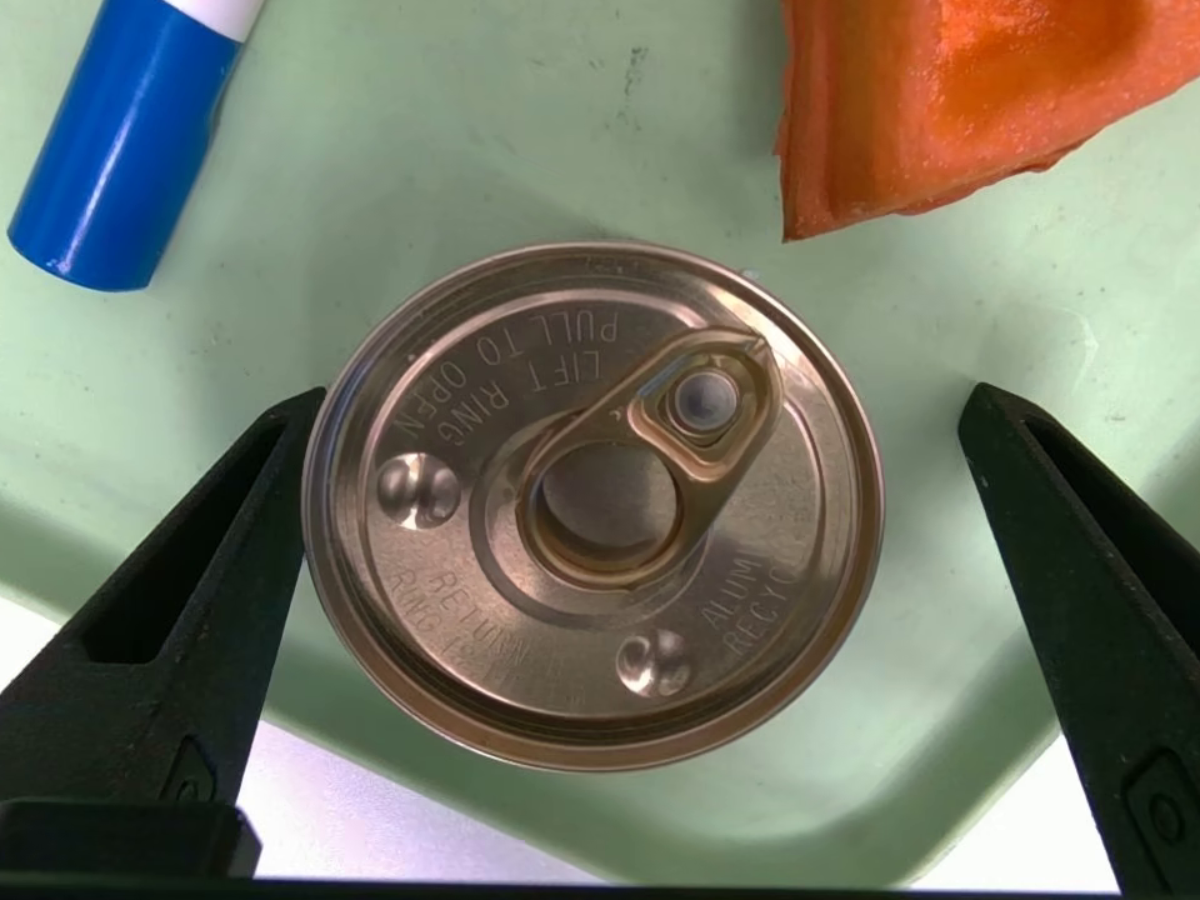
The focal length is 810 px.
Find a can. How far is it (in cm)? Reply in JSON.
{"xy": [595, 505], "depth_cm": 9.1}
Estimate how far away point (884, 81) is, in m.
0.081
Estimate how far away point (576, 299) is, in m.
0.087
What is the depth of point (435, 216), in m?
0.117
